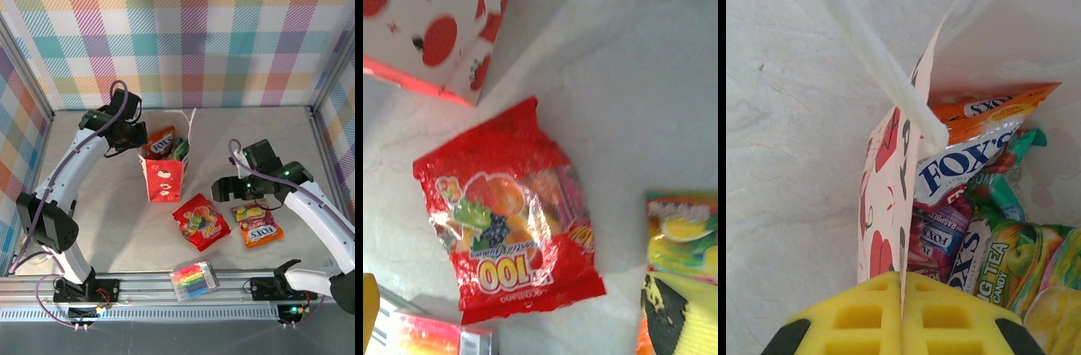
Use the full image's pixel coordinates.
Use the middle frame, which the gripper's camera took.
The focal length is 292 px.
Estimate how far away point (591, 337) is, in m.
0.267
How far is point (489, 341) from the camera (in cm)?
29.3
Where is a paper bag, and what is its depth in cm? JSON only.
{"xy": [383, 44], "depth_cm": 17.0}
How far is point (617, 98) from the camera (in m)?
0.253
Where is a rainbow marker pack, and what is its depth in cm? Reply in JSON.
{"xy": [430, 334], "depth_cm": 31.5}
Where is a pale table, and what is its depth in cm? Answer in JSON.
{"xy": [641, 88], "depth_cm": 24.6}
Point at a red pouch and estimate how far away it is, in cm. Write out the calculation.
Location: (508, 214)
Opposite edges: (479, 125), (540, 311)
Apparent size = sqrt((540 - 479)^2 + (311 - 125)^2) = 196 px
True size ≈ 16.6 cm
Depth = focal length * true size / apparent size = 292 * 16.6 / 196 = 24.7 cm
